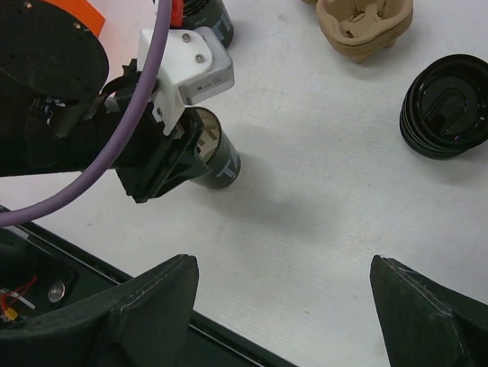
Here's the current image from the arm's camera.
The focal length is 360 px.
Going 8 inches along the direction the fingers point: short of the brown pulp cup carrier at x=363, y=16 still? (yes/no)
yes

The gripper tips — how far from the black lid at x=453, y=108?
roughly 11.2 inches

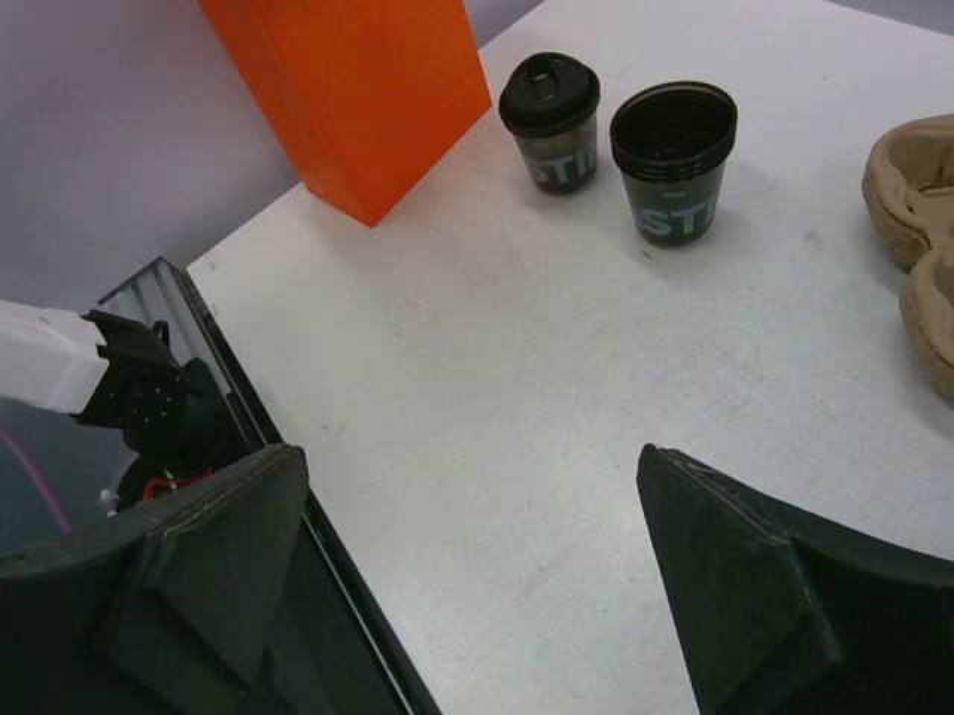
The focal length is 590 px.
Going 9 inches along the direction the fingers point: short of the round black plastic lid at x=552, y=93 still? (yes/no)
yes

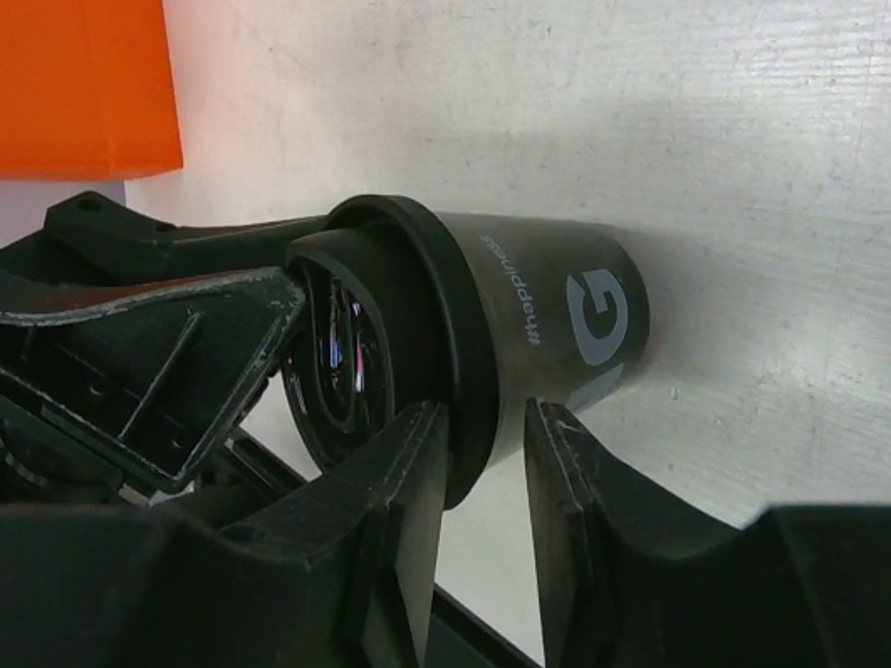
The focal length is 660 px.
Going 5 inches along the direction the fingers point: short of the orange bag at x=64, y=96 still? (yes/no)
yes

